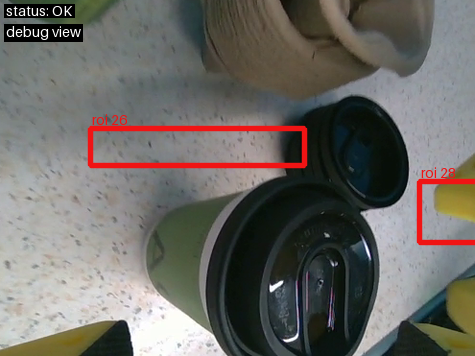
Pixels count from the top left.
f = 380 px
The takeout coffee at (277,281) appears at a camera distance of fourteen centimetres.
